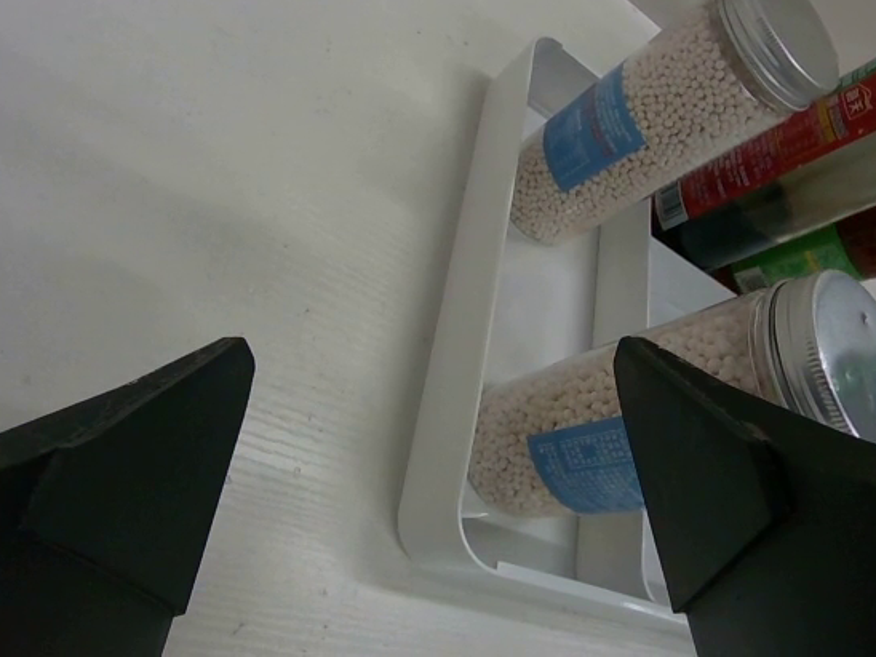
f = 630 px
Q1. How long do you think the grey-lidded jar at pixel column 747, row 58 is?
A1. 6.2 inches.

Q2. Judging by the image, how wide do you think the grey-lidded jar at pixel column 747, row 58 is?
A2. 2.1 inches.

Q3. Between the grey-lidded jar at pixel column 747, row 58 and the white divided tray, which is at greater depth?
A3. The white divided tray.

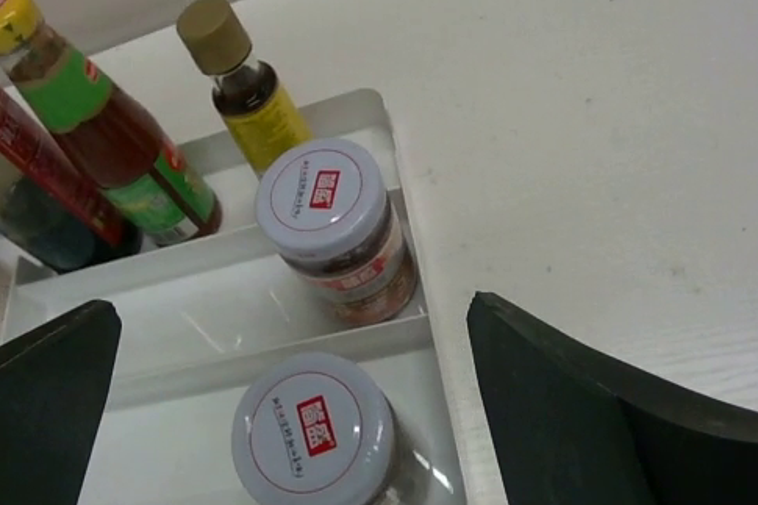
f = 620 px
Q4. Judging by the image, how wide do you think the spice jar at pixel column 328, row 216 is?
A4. 2.2 inches.

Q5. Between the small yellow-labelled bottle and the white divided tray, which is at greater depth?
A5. The white divided tray.

